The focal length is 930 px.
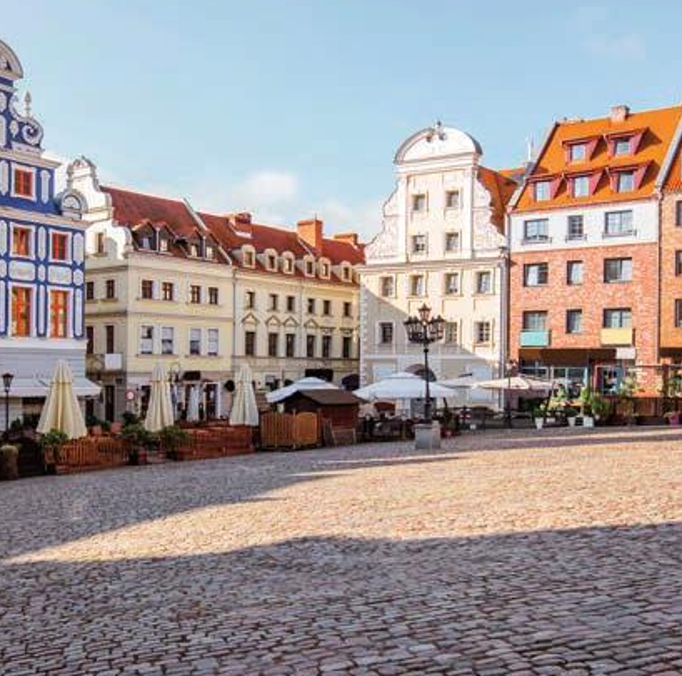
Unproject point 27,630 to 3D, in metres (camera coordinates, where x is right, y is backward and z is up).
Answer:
(-2.70, -8.01, -2.52)

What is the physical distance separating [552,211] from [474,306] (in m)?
6.73

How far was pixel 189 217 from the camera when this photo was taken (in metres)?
56.3

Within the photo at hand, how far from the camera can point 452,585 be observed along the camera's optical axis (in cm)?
886

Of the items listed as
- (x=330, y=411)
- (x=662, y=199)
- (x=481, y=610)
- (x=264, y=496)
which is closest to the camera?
(x=481, y=610)

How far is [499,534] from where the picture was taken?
11565 millimetres

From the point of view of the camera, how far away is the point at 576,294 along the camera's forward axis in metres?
49.4

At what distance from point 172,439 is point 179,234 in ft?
91.9

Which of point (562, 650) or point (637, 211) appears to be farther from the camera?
point (637, 211)

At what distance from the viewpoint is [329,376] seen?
6280 cm

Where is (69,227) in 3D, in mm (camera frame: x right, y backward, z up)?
(-12021, -41753, 4844)

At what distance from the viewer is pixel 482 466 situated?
21.1 m

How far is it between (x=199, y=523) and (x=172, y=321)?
1522 inches

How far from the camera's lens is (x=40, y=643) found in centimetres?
756

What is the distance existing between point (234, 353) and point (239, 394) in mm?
23526

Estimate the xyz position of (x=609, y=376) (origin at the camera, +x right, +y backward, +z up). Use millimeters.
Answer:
(14019, -48061, -2020)

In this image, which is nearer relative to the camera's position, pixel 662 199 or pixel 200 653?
pixel 200 653

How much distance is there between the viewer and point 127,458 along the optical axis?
1039 inches

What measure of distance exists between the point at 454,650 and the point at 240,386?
26.0 meters

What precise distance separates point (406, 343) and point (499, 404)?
7.29 metres

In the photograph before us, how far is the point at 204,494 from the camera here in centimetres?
1763

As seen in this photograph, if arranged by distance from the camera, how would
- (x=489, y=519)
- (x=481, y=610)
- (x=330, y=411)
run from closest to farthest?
(x=481, y=610)
(x=489, y=519)
(x=330, y=411)

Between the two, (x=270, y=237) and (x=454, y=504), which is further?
(x=270, y=237)
